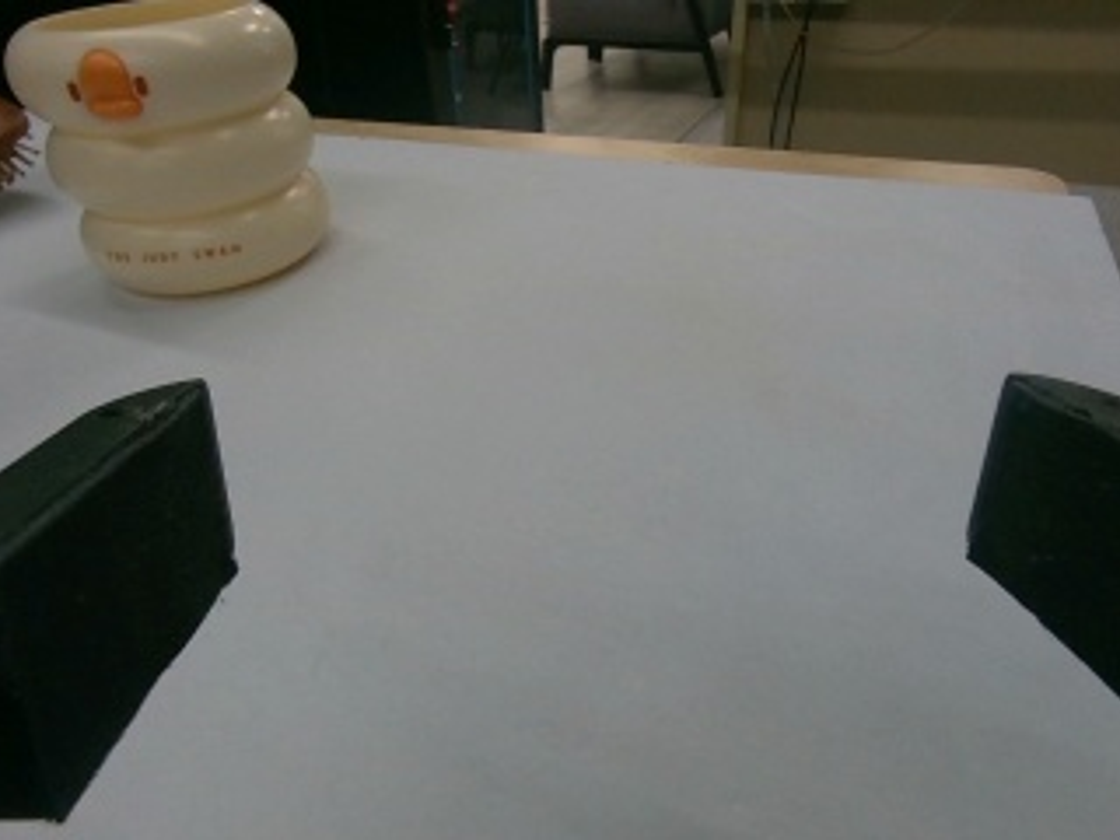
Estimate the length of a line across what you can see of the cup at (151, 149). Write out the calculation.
Physical size ≈ 9.9 cm
Endpoints: (52, 171), (308, 117)
Size in pixels = √((308 - 52)² + (171 - 117)²) = 262 px
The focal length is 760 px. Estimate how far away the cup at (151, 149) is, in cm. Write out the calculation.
Distance from the camera = focal length × physical size / size in pixels = 760 × 9.9 / 262 = 28.7 cm
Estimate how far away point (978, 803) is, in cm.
13.1
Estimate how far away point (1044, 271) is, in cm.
28.5
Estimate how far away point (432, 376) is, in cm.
25.4
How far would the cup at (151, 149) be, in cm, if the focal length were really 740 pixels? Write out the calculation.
Distance from the camera = focal length × physical size / size in pixels = 740 × 9.9 / 262 = 28.0 cm
